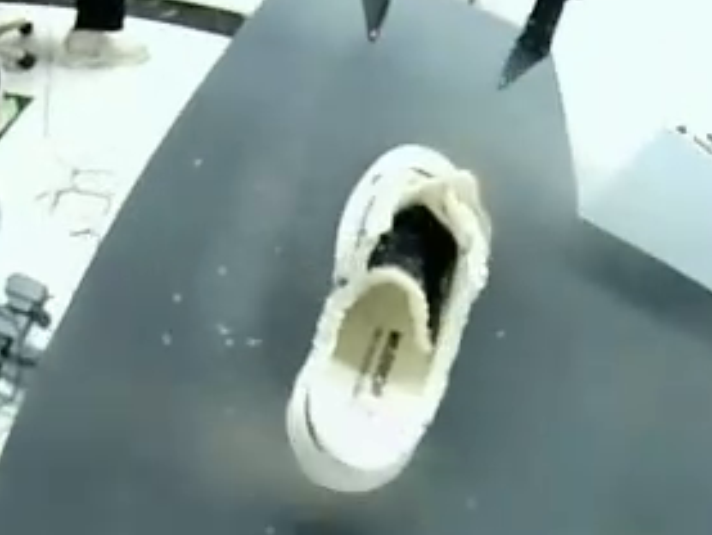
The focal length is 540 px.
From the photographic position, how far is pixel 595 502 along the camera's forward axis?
0.345m

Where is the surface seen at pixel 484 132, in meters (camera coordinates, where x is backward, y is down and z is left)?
(-0.544, -0.143, -0.131)

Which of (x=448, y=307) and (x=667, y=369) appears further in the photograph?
(x=667, y=369)

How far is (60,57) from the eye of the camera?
1.491 meters

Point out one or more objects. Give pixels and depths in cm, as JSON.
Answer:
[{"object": "black tabletop", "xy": [160, 487], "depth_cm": 26.9}, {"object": "cream-and-black canvas sneaker", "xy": [389, 315], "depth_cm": 32.5}]

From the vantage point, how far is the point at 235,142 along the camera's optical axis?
432mm

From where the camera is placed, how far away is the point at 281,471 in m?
0.294

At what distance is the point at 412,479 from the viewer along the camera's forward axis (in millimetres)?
315

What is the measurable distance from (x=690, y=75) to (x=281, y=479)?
2.682 ft

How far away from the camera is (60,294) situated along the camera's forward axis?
98.3 centimetres

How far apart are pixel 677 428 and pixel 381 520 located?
29.9cm

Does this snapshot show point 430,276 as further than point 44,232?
No

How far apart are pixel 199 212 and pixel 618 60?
0.463m

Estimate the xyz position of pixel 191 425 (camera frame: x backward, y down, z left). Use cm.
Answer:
(-29.4, 8.9, 9.5)

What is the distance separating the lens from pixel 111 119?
139.2 cm

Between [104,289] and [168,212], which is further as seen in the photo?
[168,212]

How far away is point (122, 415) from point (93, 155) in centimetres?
122.3

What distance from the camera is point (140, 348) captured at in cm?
31.1
